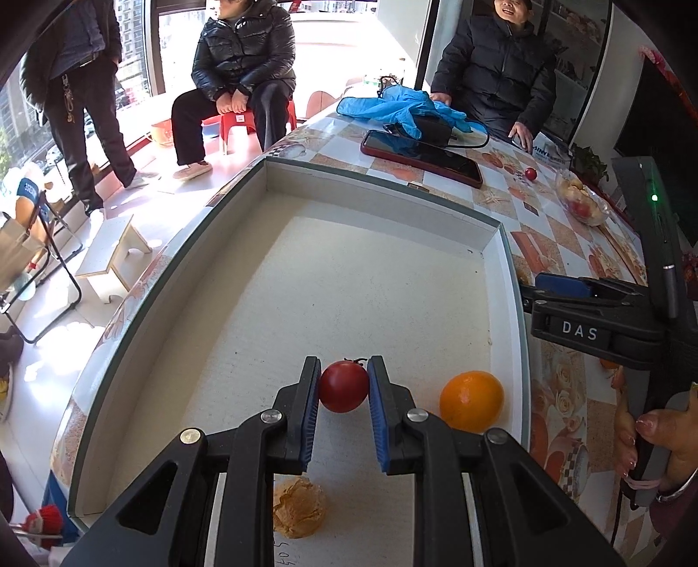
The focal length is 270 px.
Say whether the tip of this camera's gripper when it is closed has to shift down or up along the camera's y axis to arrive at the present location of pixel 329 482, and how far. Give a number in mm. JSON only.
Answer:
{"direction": "down", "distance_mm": 55}

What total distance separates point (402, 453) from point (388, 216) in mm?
191

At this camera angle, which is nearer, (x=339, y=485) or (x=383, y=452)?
(x=383, y=452)

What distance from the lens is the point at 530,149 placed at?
0.746 meters

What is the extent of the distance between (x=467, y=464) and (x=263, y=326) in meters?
0.127

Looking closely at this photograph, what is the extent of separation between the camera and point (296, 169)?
0.674 ft

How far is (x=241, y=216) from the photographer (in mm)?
197

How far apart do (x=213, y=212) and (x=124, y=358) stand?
11.4 centimetres

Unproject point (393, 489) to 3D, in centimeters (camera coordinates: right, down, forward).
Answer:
(2.6, 9.6, 10.8)

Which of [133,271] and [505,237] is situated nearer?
[505,237]

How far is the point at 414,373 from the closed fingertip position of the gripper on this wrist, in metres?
0.045

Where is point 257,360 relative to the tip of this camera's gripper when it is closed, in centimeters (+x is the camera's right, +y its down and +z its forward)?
(-4.6, 0.0, 0.9)

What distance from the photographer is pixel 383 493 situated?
0.107 m

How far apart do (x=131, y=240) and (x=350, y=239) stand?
38.12 inches

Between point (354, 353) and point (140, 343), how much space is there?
12.4cm

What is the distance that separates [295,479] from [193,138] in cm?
139.0

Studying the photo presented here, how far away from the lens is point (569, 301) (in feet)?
0.378

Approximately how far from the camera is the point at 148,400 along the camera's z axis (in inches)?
4.52

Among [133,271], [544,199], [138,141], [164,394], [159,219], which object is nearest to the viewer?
[164,394]

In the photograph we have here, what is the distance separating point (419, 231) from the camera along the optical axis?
216mm

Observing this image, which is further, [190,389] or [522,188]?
[522,188]

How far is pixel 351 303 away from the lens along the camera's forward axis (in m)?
0.168

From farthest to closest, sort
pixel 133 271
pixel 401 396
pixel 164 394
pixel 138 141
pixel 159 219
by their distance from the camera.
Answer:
1. pixel 138 141
2. pixel 159 219
3. pixel 133 271
4. pixel 164 394
5. pixel 401 396

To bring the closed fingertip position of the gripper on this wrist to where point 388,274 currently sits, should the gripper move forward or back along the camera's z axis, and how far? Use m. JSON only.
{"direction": "forward", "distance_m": 0.055}

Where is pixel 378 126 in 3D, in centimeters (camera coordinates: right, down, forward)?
(5.6, -26.9, 35.9)

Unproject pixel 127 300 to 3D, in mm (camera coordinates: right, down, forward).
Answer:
(-156, 2, 149)

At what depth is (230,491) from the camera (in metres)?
0.045
